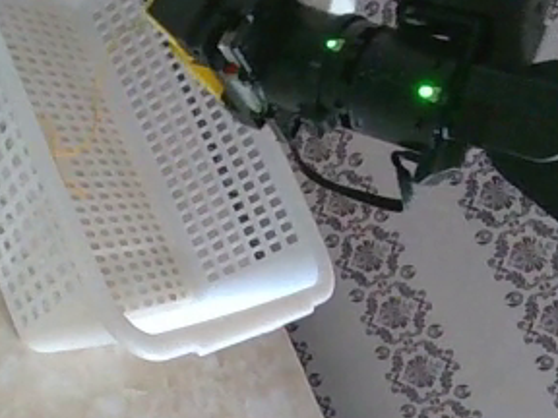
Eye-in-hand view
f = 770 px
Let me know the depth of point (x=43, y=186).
36.6 cm.
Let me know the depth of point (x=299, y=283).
56.1 cm.
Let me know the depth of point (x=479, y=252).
69.7 cm.
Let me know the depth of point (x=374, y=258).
74.3 cm.
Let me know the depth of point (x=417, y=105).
37.3 cm.
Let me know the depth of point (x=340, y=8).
44.5 cm.
